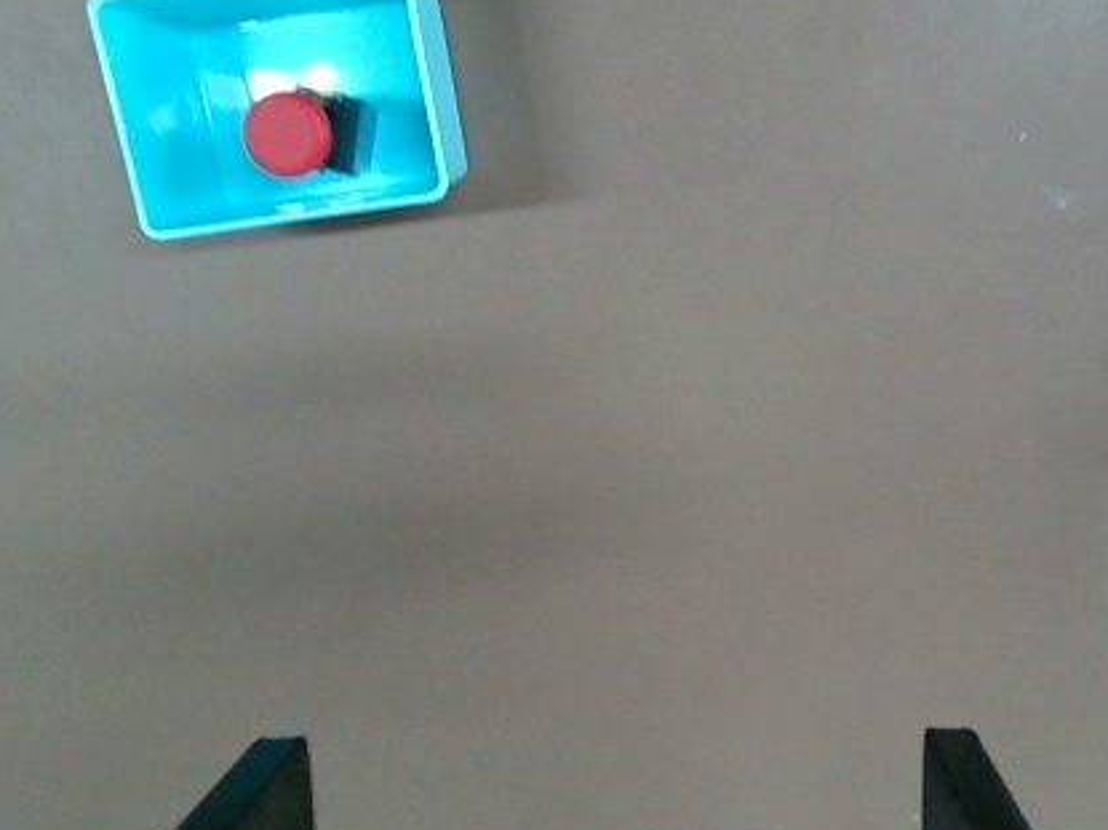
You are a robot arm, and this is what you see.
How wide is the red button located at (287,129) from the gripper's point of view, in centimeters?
The real-world width of the red button located at (287,129) is close to 3.8 centimeters.
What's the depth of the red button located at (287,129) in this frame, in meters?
The red button located at (287,129) is at a depth of 0.449 meters.
